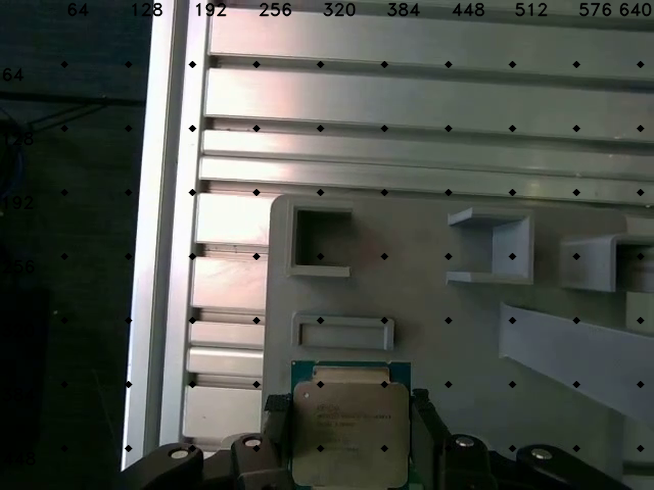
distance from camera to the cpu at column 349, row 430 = 14.5cm.
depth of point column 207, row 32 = 25.6cm.
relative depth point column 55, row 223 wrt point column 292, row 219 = 91.3cm.
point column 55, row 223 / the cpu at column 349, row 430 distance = 124.2cm.
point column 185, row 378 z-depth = 25.1cm.
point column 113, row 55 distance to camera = 114.5cm.
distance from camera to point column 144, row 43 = 114.6cm.
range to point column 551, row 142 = 25.4cm.
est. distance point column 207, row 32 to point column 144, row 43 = 109.0cm.
